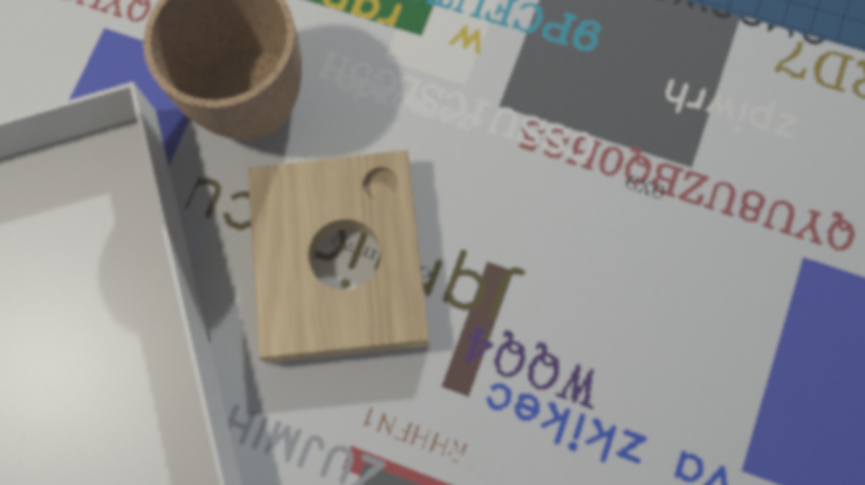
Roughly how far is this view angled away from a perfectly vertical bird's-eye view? About 15°.
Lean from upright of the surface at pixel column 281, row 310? About 90°.
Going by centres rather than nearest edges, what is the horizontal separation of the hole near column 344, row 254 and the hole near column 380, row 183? About 31 millimeters.
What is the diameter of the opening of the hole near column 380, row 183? About 14 millimeters.
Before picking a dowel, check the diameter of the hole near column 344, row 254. About 28 millimeters.
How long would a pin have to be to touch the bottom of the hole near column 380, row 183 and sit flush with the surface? About 4 millimeters.
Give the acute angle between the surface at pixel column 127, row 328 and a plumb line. About 90°.
